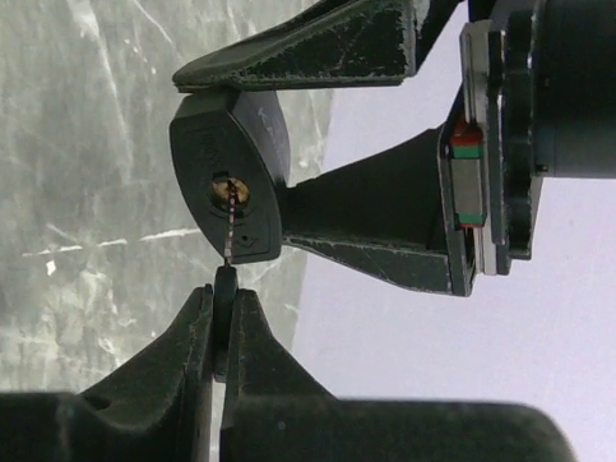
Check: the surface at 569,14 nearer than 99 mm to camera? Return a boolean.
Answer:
false
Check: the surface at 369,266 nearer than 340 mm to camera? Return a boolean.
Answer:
true
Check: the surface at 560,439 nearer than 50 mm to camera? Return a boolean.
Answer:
true
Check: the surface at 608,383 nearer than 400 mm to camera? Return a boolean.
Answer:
false
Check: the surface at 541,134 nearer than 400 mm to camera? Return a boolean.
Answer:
true
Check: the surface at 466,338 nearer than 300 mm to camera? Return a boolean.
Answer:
false
